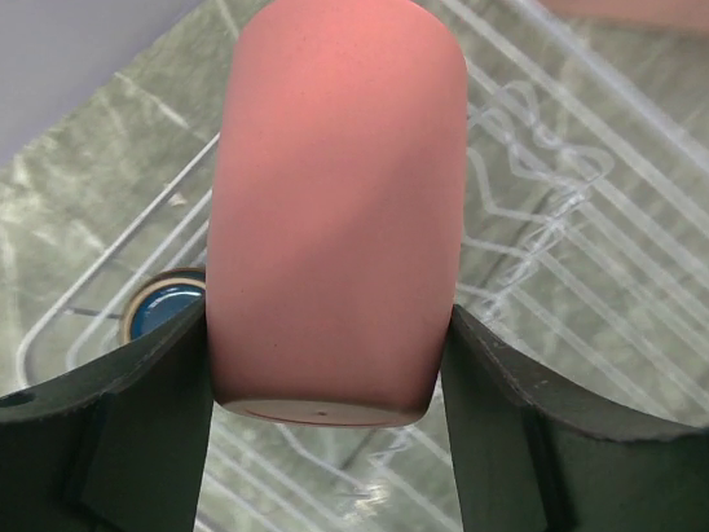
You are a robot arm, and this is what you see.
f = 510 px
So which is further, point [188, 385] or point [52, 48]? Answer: point [52, 48]
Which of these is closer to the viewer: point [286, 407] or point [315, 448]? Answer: point [286, 407]
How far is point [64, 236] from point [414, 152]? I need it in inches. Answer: 11.7 in
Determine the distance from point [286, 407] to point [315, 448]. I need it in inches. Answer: 9.7 in
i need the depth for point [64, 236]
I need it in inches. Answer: 13.0 in
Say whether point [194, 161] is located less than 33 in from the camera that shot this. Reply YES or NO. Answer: YES
